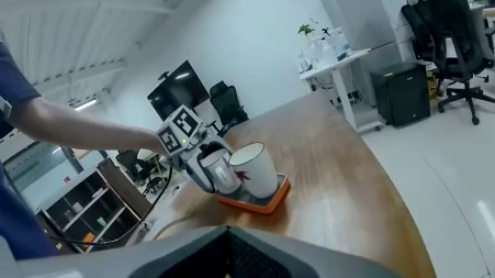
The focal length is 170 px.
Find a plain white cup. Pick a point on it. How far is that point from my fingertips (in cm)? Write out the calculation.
Where the fingertips would meet: at (216, 224), depth ≈ 10.7 cm
Plain white cup: at (251, 163), depth ≈ 26.7 cm
Ahead = object depth − fingertip depth = 26.7 − 10.7 = 16.0 cm
Right of the fingertips ≈ 4.7 cm
Down from the fingertips ≈ -2.6 cm
Total distance = √(ahead² + right² + down²) = √(16.0² + 4.7² + (-2.6)²) = 16.9 cm
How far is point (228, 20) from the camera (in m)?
2.249
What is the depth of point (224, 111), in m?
2.812
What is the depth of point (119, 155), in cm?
295.9
